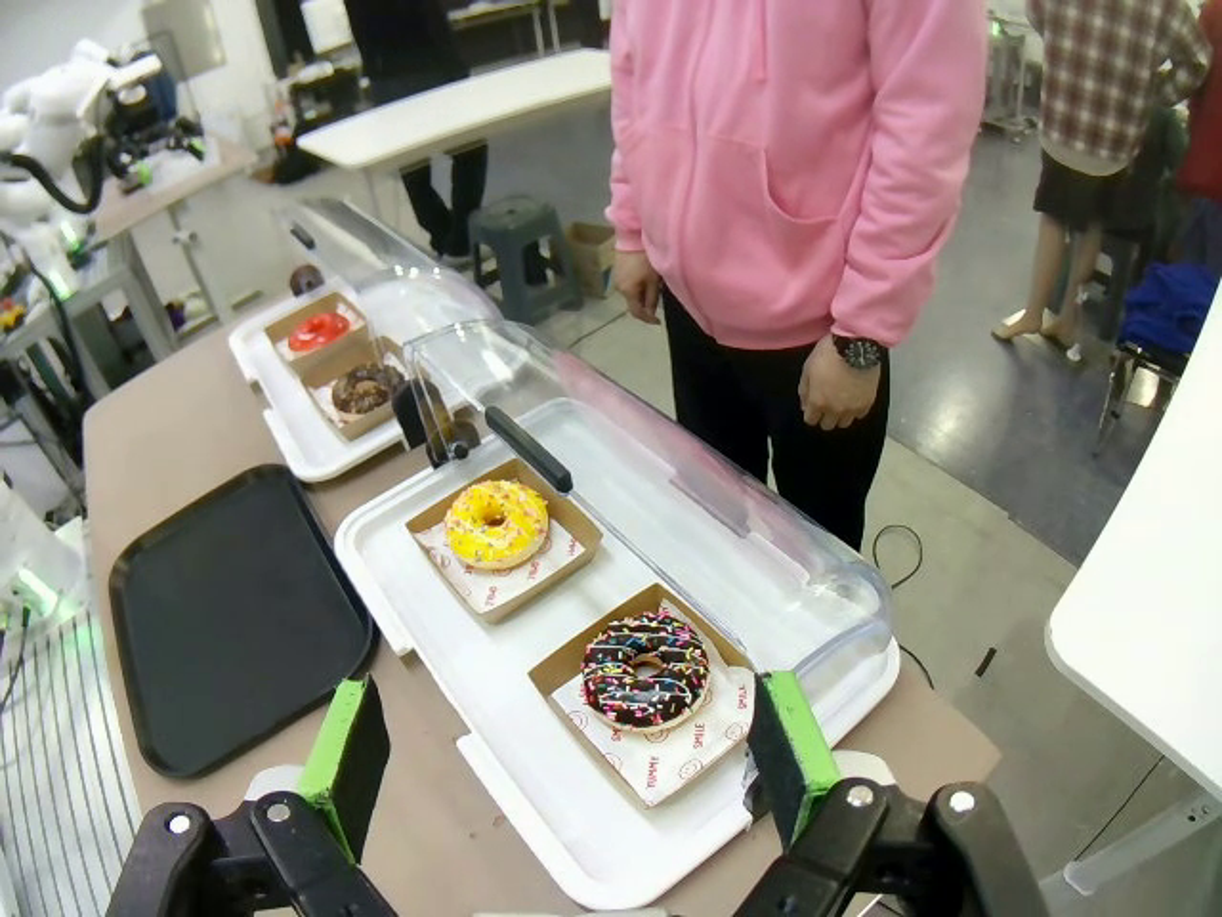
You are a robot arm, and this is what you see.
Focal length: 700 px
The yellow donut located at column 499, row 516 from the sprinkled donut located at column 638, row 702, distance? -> 8.9 inches
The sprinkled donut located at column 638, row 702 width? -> 3.7 inches
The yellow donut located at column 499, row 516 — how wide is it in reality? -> 3.6 inches
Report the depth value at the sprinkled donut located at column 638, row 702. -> 19.0 inches
